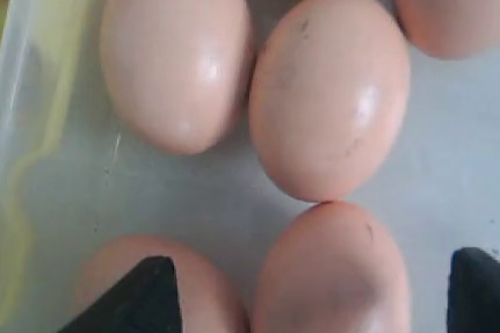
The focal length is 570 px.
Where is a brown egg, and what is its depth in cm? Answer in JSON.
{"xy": [331, 317], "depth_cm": 13.4}
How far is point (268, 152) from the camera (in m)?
0.140
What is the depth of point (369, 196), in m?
0.184
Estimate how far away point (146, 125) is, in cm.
14.6
